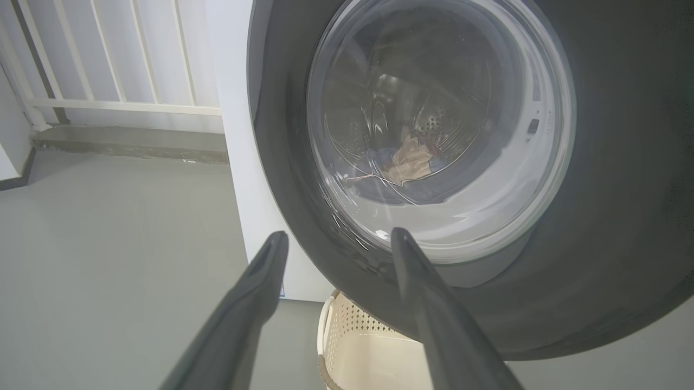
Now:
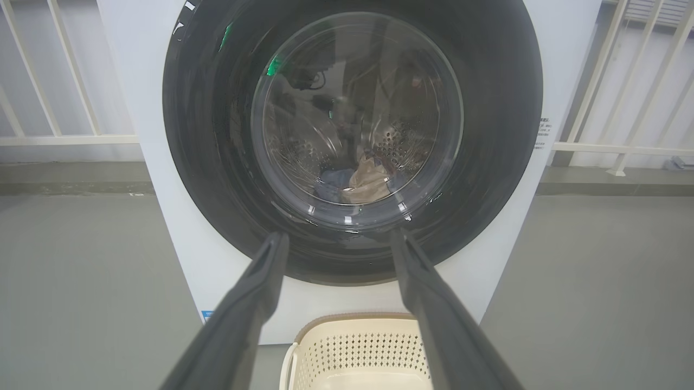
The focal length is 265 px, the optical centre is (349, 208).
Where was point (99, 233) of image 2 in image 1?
[157, 192]
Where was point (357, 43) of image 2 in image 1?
[418, 29]
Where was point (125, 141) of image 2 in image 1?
[181, 111]
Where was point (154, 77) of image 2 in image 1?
[238, 51]
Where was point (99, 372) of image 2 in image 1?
[159, 307]
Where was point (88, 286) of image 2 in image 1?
[148, 236]
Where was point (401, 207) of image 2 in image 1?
[442, 186]
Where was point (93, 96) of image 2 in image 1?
[156, 67]
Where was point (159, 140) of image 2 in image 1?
[235, 107]
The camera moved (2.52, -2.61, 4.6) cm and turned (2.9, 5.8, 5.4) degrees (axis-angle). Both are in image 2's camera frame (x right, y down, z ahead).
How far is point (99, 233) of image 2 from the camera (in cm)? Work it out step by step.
Same point in image 1: (157, 192)
Lens distortion: too large to triangulate
Depth ≈ 93.3 cm
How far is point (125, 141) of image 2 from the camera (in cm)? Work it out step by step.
Same point in image 1: (181, 111)
Lens distortion: too large to triangulate
Depth ≈ 117.3 cm
